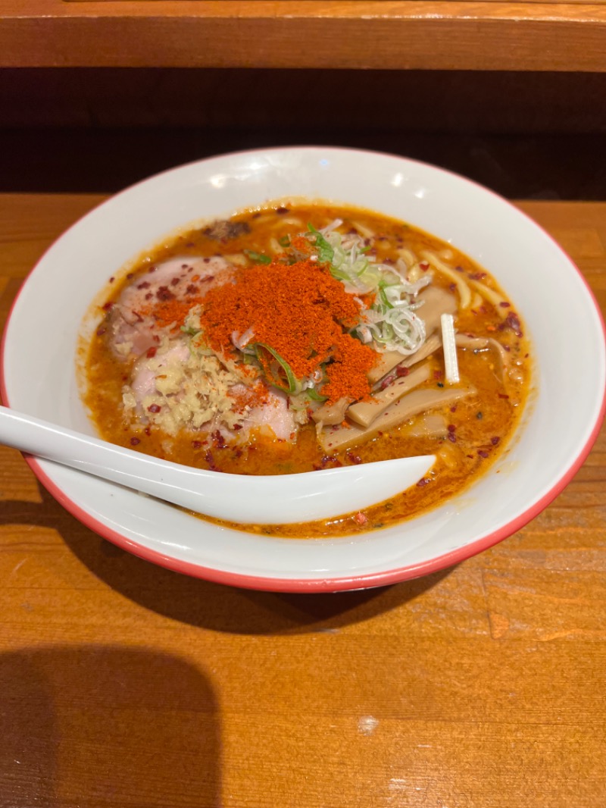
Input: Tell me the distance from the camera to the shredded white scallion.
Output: 9.5 inches
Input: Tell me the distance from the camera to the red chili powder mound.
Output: 8.4 inches
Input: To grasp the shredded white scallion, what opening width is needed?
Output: 1.4 inches
